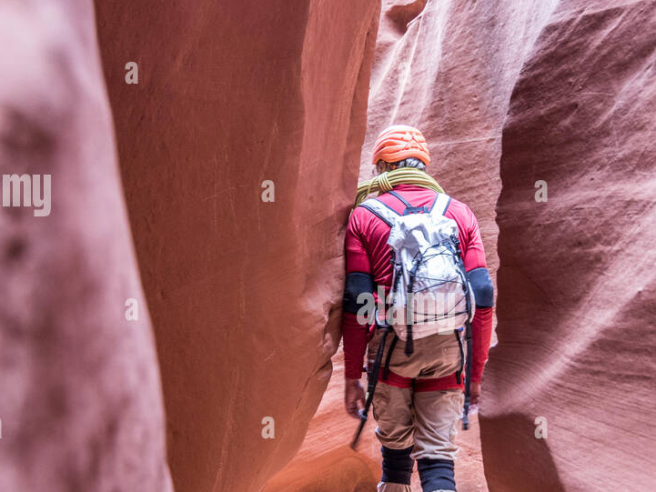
Next, the distance between the white backpack at (425, 273) and the green rope at (394, 182). Answer in m.
0.44 metres
Planning a pinch grasp on the white backpack: how wide is it in m?
0.23 metres
Length of the white backpack in m?
0.41 metres
Find the distance between the green rope and the camera. Answer in m.
2.96 metres
Say the depth of the hiker. Answer in m.
2.87 metres
